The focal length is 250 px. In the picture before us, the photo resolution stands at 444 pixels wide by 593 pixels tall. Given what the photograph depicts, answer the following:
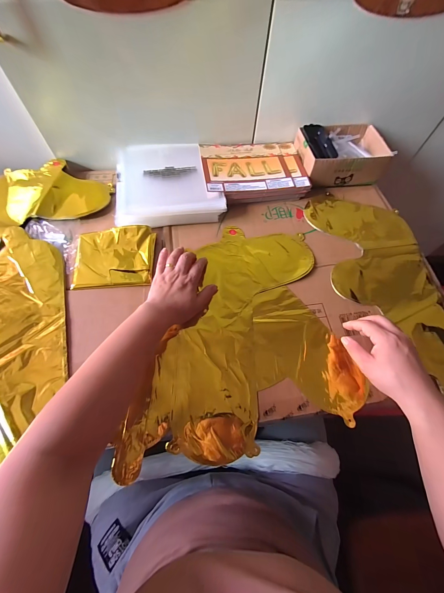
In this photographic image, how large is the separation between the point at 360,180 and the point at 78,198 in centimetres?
64.3

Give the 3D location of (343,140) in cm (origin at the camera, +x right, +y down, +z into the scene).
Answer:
(28.4, -36.5, 57.8)

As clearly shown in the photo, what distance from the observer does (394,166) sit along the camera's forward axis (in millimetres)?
750

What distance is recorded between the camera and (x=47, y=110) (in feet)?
1.652

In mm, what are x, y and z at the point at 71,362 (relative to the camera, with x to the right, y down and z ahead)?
(-236, 103, 386)

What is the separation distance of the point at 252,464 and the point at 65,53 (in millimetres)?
873

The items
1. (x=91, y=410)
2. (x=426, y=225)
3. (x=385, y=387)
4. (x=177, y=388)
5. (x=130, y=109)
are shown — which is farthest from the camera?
(x=426, y=225)

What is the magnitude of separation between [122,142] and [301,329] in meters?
0.600

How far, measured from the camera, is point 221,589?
0.202 meters

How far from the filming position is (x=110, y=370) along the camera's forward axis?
273mm

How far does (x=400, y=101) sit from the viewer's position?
630mm

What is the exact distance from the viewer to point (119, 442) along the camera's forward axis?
33.9cm

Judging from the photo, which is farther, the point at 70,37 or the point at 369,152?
the point at 369,152

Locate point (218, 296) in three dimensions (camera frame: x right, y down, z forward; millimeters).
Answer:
(-7, 0, 448)

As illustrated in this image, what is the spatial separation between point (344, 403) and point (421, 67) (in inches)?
29.88

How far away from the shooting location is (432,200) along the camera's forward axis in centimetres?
109.5

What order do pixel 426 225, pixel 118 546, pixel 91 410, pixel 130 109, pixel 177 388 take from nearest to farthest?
pixel 91 410, pixel 177 388, pixel 118 546, pixel 130 109, pixel 426 225

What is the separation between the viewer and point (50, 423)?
0.751 ft

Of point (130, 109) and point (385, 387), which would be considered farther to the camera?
point (130, 109)

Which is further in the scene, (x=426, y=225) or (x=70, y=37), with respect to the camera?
(x=426, y=225)

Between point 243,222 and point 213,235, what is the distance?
0.073m

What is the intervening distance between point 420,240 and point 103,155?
1.392 meters

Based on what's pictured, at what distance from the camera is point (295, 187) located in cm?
54.0
